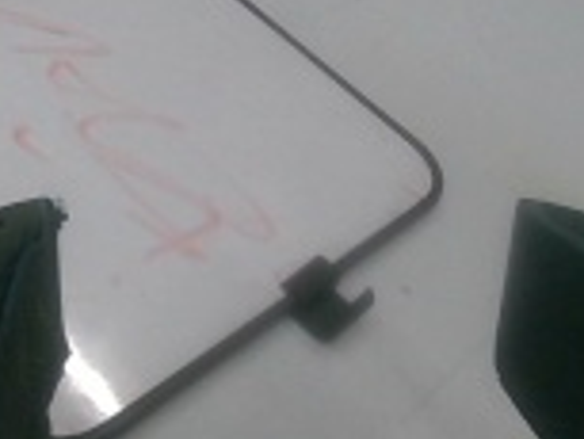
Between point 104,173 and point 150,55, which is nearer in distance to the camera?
point 104,173

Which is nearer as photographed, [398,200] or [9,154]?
[9,154]

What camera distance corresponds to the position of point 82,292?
0.608ft

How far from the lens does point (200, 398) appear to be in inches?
7.16

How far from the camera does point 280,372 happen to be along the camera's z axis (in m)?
0.195

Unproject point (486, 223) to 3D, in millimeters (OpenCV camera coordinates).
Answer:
(58, 1, 256)

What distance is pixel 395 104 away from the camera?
0.281 metres

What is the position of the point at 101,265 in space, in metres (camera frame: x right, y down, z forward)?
(-0.045, 0.011, 0.192)

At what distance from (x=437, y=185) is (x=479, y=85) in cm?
6.7

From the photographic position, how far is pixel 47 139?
213 millimetres

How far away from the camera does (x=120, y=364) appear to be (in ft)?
0.581

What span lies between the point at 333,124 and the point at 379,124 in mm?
17

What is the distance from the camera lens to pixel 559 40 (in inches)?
13.66

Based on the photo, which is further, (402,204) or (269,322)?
(402,204)

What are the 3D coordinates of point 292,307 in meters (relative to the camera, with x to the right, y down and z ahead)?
(-0.001, 0.022, 0.205)

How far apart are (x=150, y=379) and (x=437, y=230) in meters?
0.105

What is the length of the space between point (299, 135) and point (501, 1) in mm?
149

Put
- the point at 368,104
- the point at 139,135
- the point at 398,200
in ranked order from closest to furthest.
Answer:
the point at 139,135 → the point at 398,200 → the point at 368,104

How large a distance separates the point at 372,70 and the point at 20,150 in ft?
0.428

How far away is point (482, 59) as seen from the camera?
0.319 metres

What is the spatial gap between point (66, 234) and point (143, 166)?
0.033 meters

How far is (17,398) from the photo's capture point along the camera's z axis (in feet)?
0.269

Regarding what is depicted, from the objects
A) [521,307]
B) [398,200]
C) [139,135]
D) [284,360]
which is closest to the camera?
[521,307]
